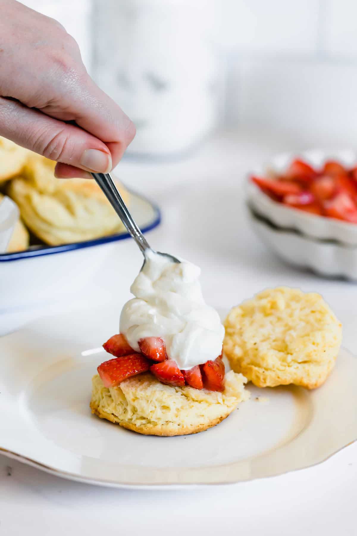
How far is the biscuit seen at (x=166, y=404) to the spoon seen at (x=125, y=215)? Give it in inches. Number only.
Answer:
3.5
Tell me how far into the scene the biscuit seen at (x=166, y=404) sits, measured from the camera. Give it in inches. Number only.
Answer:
16.7
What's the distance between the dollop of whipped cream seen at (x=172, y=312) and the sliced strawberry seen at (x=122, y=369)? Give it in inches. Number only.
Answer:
1.3
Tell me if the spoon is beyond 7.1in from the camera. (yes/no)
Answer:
Yes
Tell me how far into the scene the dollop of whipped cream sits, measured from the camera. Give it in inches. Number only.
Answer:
17.2
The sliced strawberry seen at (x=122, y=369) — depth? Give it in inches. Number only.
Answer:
17.0
